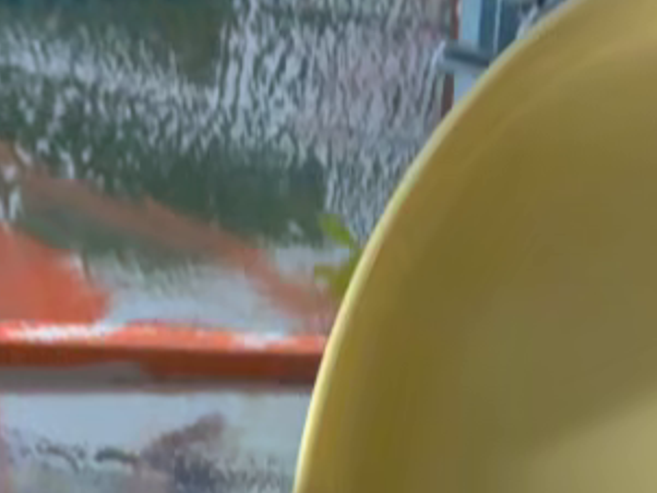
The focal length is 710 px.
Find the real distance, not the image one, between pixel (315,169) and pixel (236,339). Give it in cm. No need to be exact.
12
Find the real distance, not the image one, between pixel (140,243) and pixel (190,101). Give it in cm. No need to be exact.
8
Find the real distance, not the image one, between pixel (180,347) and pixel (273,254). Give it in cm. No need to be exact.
8
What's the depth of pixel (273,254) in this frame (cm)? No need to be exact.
43
